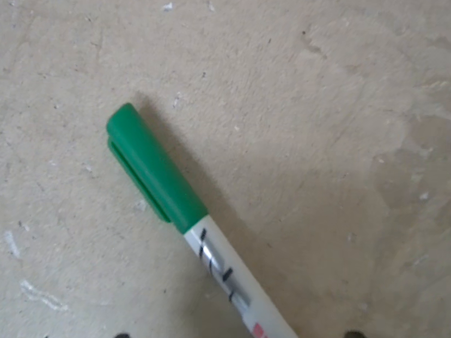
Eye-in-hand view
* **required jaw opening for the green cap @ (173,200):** 1.3cm.
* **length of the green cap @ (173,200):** 4.1cm.
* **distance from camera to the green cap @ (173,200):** 11.3cm.
